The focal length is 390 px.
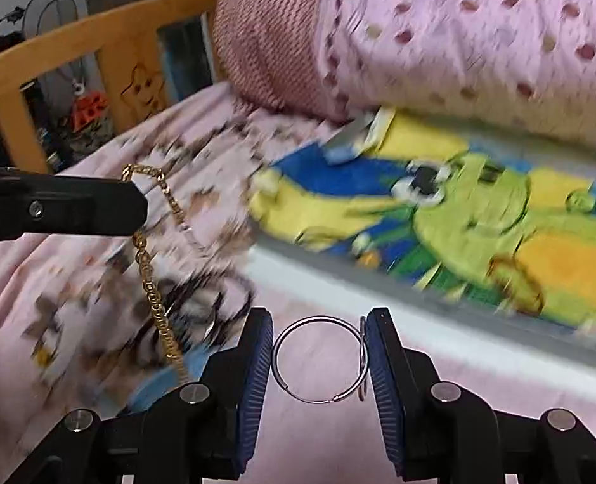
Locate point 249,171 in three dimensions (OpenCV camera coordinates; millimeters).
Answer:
(-59, -84, 460)

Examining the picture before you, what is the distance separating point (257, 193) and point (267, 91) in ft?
0.89

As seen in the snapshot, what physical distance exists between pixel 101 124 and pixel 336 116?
2001mm

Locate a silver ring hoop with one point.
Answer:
[284,359]

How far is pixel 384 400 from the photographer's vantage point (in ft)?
0.29

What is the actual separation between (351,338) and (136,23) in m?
0.57

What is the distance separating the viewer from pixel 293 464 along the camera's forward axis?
0.20 meters

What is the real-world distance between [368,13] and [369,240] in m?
0.26

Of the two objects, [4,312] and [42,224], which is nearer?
[42,224]

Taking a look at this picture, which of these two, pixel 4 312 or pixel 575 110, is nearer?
pixel 575 110

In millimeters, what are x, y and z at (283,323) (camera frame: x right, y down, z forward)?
(-11, 59, 277)

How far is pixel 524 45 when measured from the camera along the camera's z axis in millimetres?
280

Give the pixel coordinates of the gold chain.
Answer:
(154,286)

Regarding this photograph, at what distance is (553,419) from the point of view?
0.06 m

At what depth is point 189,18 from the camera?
60.5 cm

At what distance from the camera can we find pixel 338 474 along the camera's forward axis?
0.19 m

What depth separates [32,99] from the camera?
5.215 feet

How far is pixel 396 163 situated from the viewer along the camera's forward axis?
0.42 meters

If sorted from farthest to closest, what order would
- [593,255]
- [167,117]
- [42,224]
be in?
[167,117]
[593,255]
[42,224]
